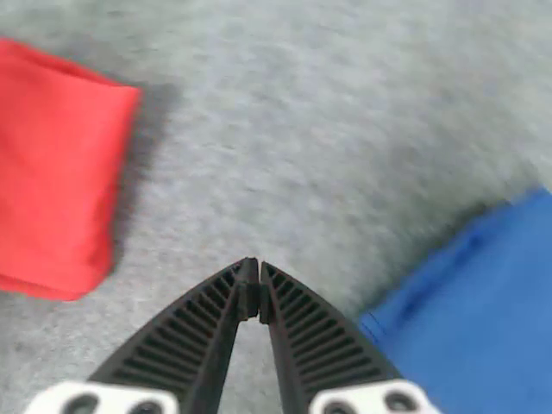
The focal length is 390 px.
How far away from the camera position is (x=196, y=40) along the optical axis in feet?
0.882

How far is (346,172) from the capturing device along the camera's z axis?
0.288 metres

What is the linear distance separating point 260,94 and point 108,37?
4.23 inches

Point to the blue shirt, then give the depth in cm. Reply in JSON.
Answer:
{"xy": [483, 303], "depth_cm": 23.6}

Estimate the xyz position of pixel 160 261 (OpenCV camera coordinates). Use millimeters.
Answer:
(-87, 38, 274)

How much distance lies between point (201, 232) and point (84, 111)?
4.15 inches

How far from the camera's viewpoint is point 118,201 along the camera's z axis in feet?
0.877

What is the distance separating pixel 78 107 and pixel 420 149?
23.3 cm

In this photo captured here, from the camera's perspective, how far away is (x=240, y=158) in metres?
0.277

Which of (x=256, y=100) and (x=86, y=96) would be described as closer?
(x=86, y=96)

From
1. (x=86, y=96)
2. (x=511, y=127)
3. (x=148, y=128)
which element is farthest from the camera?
(x=511, y=127)

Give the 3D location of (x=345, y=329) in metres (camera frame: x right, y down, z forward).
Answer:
(0.015, 0.030, 0.097)

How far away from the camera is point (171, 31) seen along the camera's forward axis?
0.266 m

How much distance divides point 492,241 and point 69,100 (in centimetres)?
26.9

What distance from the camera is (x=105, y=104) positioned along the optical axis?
0.226 metres

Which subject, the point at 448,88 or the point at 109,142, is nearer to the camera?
the point at 109,142

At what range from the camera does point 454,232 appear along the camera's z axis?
0.992 ft

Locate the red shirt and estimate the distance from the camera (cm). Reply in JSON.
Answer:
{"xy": [51, 182], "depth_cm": 23.6}

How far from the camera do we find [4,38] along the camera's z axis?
24.8 cm
